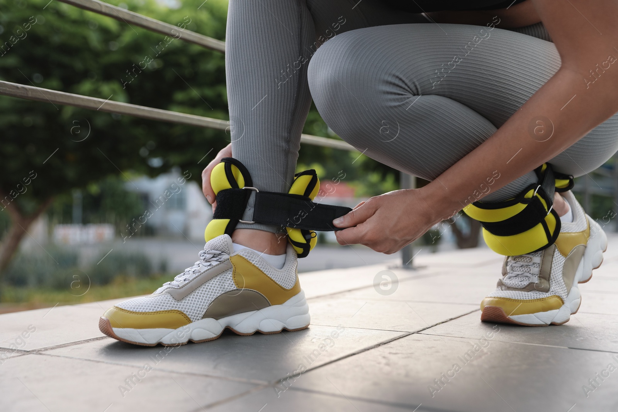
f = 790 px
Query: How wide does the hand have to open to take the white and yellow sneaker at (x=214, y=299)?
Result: The white and yellow sneaker at (x=214, y=299) is approximately 11.8 centimetres in width.
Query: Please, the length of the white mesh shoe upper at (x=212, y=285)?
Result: The true length of the white mesh shoe upper at (x=212, y=285), not its pixel size, is 24.4 centimetres.
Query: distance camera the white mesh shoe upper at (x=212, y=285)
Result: Seen from the camera, the white mesh shoe upper at (x=212, y=285) lies at a depth of 103.2 centimetres.
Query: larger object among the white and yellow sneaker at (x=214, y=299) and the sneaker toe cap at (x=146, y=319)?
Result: The bigger of the two, the white and yellow sneaker at (x=214, y=299) or the sneaker toe cap at (x=146, y=319), is the white and yellow sneaker.
